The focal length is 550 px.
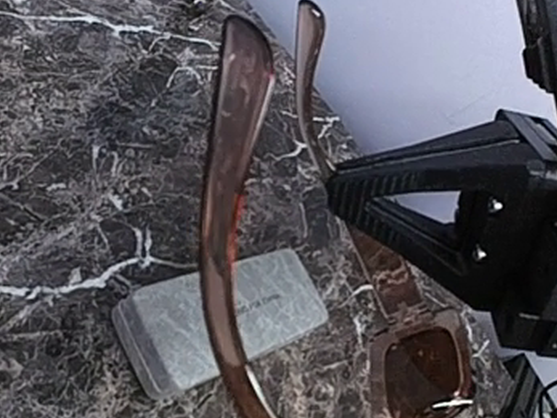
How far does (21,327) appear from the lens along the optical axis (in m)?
0.284

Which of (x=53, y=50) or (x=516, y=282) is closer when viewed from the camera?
(x=516, y=282)

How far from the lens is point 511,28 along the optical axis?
63.1 centimetres

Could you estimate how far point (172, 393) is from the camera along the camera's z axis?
0.991 feet

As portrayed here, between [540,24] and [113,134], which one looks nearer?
[540,24]

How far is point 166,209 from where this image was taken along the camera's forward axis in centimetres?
41.4

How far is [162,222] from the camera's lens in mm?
404

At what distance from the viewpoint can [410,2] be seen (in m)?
0.697

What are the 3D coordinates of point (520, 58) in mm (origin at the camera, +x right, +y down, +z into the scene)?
(307, -189, 635)

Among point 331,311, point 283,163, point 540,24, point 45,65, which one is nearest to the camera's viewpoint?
point 540,24

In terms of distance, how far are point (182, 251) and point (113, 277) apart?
67 millimetres

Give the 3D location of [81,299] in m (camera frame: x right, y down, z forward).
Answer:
(-0.122, 0.056, 0.322)

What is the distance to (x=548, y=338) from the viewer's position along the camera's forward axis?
18.2cm

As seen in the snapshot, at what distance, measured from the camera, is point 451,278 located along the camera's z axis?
0.208 meters

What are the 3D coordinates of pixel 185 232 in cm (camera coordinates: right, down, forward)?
(-7.0, 1.8, 41.3)

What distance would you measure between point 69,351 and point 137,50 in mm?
312

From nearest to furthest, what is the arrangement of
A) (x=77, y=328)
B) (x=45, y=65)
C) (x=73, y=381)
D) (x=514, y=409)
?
(x=73, y=381), (x=77, y=328), (x=45, y=65), (x=514, y=409)

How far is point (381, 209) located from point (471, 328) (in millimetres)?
496

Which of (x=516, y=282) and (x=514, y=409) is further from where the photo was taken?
(x=514, y=409)

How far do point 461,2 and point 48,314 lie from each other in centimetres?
61.5

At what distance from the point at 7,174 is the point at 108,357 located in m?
0.138

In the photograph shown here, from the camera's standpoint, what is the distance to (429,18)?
68.9 cm

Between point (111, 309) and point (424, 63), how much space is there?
54.5cm
